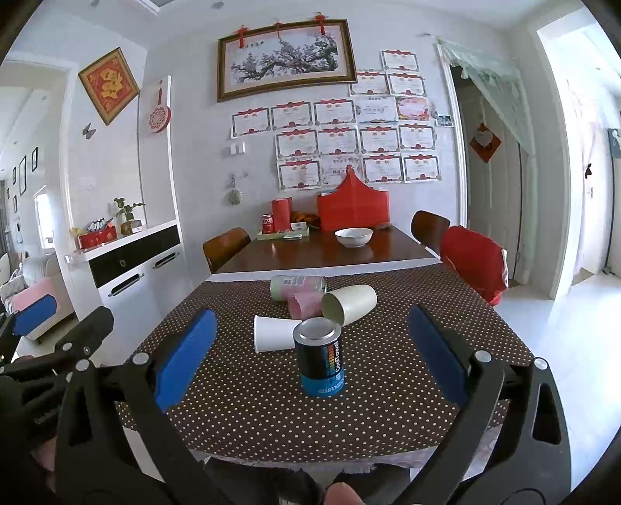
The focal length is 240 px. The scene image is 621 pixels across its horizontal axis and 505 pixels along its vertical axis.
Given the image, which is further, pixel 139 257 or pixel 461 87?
pixel 461 87

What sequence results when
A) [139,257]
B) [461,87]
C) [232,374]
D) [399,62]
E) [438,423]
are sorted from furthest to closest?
[461,87] > [399,62] > [139,257] > [232,374] > [438,423]

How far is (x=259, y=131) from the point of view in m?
1.459

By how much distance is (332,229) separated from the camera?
138.4 cm

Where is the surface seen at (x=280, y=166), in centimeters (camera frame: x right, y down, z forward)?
(-20.8, -47.5, 151.1)

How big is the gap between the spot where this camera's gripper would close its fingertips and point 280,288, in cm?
46.4

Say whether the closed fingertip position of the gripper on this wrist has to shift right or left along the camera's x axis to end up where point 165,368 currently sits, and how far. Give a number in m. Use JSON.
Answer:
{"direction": "left", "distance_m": 0.054}

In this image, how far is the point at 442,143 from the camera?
1398mm

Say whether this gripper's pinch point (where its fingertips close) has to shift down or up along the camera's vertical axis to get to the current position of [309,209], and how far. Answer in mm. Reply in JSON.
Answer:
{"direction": "up", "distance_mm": 228}

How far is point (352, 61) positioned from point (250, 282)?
59.78 inches

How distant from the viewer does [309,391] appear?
0.997 ft

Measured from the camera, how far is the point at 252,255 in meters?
1.064

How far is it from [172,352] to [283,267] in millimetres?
798

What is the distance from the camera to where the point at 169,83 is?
1.350 m

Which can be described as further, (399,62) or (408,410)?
(399,62)

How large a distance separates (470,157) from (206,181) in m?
2.567

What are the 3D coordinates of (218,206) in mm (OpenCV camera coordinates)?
(-663, -234, 1596)

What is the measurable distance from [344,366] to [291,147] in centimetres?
139.1

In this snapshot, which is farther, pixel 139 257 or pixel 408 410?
pixel 139 257

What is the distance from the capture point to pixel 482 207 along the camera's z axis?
2.070 m

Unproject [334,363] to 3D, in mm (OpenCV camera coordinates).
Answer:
(30, 167, 290)

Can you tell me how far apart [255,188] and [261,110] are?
21.44 inches

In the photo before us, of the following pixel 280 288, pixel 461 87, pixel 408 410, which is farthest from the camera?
pixel 461 87

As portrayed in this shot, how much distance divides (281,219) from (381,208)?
59.1 centimetres

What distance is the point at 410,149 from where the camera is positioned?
1.430m

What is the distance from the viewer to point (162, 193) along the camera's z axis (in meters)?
1.563

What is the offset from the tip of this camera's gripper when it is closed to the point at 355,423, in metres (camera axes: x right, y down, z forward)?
(0.055, 0.205, 0.113)
